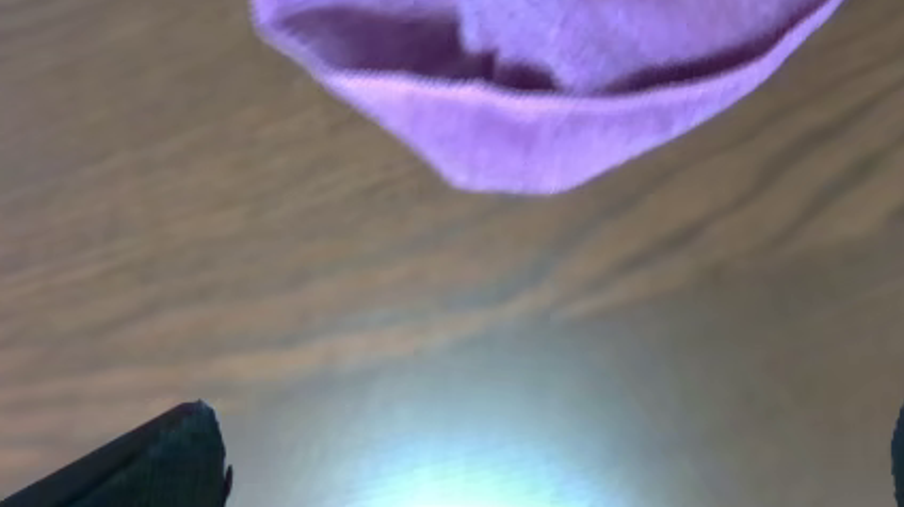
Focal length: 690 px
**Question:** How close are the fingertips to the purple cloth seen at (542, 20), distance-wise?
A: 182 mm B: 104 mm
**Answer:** A: 182 mm

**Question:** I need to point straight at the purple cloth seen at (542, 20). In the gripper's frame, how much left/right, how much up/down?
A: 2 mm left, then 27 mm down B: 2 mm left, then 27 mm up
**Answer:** B: 2 mm left, then 27 mm up

